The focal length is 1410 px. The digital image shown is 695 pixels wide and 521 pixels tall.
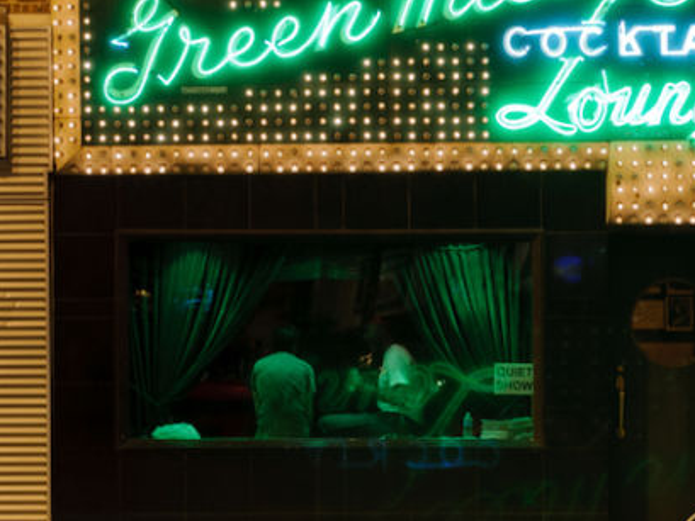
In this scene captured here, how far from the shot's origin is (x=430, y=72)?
10529 millimetres

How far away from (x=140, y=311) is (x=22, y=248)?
0.97 metres

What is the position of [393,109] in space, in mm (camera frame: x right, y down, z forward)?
(341, -1123, 10515)

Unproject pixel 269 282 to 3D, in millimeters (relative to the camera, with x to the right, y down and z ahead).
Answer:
(-592, 168, 10724)

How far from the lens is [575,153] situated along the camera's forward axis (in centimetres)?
1048

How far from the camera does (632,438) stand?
10717 millimetres

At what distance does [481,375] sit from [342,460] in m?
1.26

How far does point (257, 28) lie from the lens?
10.6 m

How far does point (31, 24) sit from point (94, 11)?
0.48 m

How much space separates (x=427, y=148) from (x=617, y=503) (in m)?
3.07

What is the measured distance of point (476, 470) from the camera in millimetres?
10404

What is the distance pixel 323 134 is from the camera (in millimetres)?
10499

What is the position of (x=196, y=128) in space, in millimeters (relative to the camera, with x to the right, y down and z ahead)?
(-1119, -981, 10504)

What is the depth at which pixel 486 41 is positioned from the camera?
10.6 metres

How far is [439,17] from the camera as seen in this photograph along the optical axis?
34.6 feet

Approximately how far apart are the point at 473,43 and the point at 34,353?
3.98m

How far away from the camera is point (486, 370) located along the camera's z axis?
10726 millimetres

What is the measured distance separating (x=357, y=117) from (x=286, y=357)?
1878 millimetres
